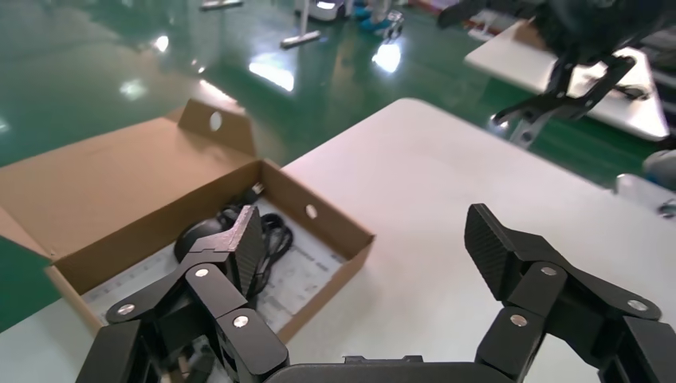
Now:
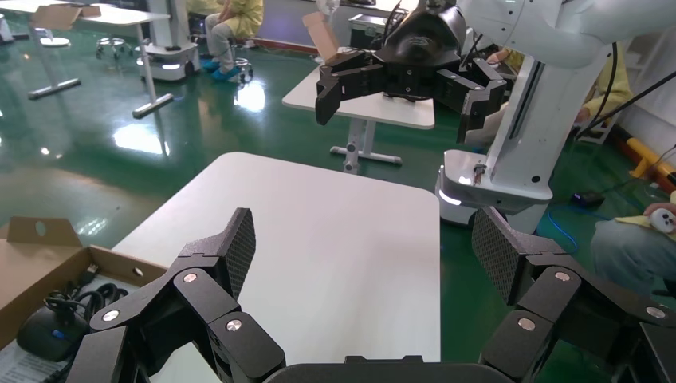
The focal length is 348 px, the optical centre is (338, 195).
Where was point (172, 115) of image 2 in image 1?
[313, 54]
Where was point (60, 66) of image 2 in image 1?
out of view
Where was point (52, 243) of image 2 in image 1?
[223, 143]
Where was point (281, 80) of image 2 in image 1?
[425, 46]
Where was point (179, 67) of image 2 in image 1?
[333, 8]
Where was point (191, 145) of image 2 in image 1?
[325, 88]
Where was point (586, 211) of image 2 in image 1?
out of view
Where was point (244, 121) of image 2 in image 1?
[377, 79]
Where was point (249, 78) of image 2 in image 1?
[396, 35]
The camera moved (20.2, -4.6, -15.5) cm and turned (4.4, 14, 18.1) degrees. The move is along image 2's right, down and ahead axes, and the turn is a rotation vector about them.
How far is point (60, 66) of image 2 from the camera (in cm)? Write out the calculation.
In image 1: out of view, so can't triangulate
Depth by eye ≈ 402.0 cm
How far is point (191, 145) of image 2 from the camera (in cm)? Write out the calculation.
In image 1: (325, 88)
Lens distortion: small
Without the rotation = (325, 88) rotated by (-4.4, -14, -18.1) degrees = (210, 135)
Disparity in x = 210 - 191 = 19 px
Pixels from centre = 210 - 338 = -128 px
Depth = (focal length * move right - pixels from centre * move ahead) / disparity = (348 * 20.2 - (-128) * (-15.5)) / 19 = (7029.6 - 1984) / 19 = 5045.6 / 19 = 265.6 cm
